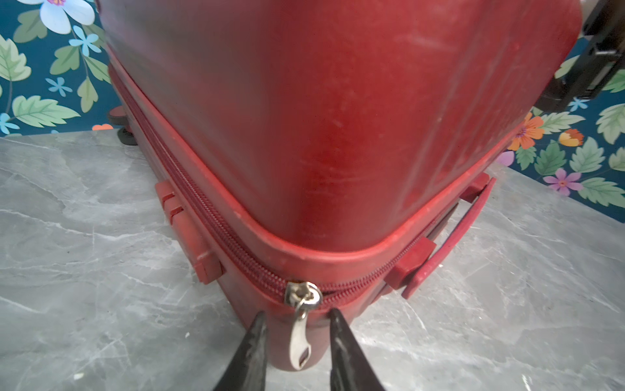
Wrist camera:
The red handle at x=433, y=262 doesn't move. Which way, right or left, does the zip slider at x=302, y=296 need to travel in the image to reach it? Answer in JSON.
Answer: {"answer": "right"}
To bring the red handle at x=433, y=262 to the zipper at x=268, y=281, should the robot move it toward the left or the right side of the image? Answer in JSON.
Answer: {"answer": "left"}
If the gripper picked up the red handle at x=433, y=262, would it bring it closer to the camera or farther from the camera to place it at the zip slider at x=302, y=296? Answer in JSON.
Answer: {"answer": "closer"}
